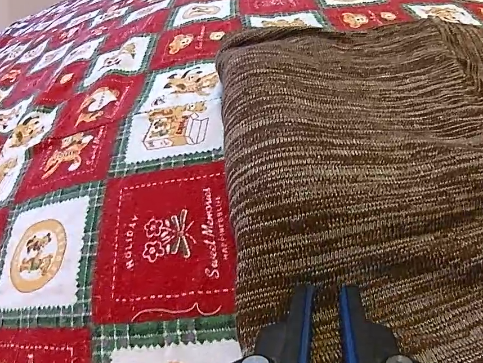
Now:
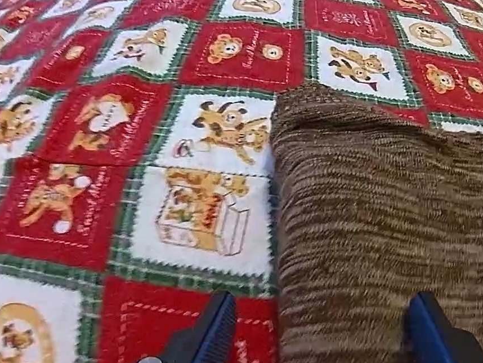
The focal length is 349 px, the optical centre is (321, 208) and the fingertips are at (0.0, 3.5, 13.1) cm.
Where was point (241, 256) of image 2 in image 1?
[205, 142]
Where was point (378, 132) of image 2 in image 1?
[289, 37]
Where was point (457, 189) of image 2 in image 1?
[356, 57]
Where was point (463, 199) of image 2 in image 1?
[362, 61]
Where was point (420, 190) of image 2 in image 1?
[322, 59]
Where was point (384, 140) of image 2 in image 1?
[293, 40]
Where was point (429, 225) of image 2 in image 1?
[329, 72]
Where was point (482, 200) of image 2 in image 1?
[380, 60]
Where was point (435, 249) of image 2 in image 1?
[337, 84]
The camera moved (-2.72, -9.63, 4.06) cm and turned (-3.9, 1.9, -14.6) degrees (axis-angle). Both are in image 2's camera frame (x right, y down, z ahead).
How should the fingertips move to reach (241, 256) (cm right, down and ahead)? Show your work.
Match in image 1: (205, 142)
Lens distortion: small
Without the rotation = (205, 142) rotated by (3.9, -1.9, 14.6) degrees = (214, 87)
Shift in y = 87 - 256 = -169 px
Pixels from centre = 87 - 208 = -121 px
Depth = (focal length · move down - pixels from centre · move ahead) / shift = (349 · (-9.63) - (-121) · 4.06) / (-169) = (-3360.87 - (-491.26)) / (-169) = -2869.61 / (-169) = 17.0 cm
Right of the camera = (x - centre x) · depth / focal length = (241 - 321) · 17.0 / 349 = -3.9 cm
Down from the camera = (y - centre y) · depth / focal length = (256 - 208) · 17.0 / 349 = 2.3 cm
Offset = (right, down, depth) - fingertips = (-3.9, 2.3, 17.0) - (0.0, 3.5, 13.1) = (-3.9, -1.2, 3.9) cm
Between the fingers? no
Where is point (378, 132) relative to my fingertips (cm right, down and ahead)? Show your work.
Match in image 1: (289, 37)
Lens distortion: too large to triangulate
Estimated depth ≈ 16.9 cm
Right of the camera ≈ 2.9 cm
Down from the camera ≈ -3.8 cm
Offset = (right, down, depth) - fingertips = (2.9, -3.8, 16.9) - (0.0, 3.5, 13.1) = (2.9, -7.3, 3.8) cm
Between the fingers? no
